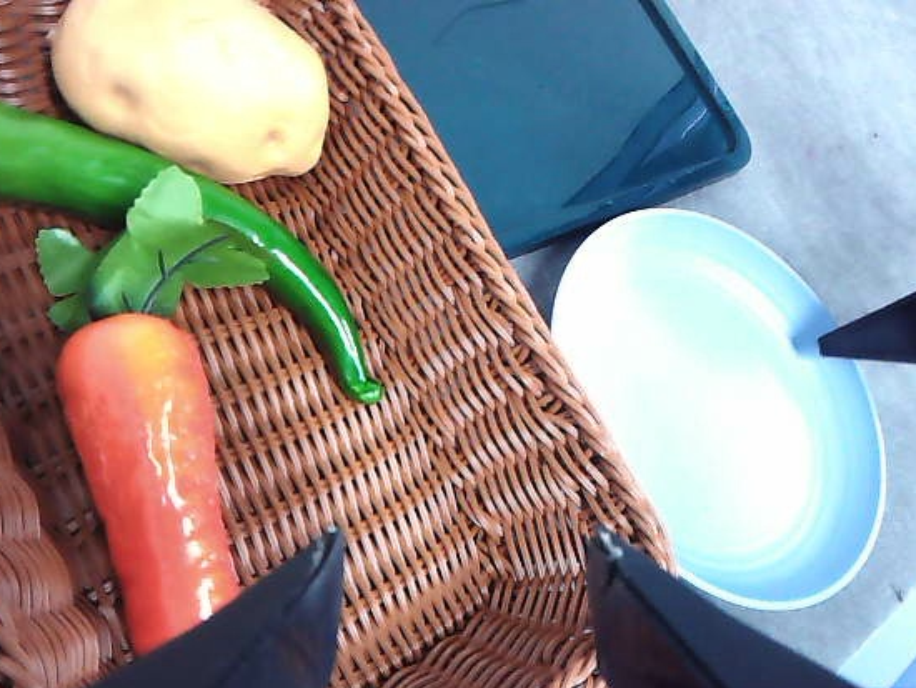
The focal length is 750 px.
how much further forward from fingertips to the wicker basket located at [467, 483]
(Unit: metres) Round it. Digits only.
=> 0.16
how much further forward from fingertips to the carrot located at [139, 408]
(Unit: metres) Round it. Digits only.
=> 0.10
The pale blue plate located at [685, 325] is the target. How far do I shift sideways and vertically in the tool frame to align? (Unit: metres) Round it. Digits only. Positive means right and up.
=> 0.11, -0.03
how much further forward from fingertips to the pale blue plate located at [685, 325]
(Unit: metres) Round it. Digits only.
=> 0.28
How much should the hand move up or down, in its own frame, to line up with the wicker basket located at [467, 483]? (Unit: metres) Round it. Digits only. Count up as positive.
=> -0.06
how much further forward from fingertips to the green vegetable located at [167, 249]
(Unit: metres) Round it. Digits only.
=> 0.12
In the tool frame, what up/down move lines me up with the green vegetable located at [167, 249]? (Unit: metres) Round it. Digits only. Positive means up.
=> 0.03
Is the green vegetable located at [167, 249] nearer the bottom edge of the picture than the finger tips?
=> no
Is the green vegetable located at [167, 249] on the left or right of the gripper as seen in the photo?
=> left
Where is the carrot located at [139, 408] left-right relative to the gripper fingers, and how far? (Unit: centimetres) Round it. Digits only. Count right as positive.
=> -9
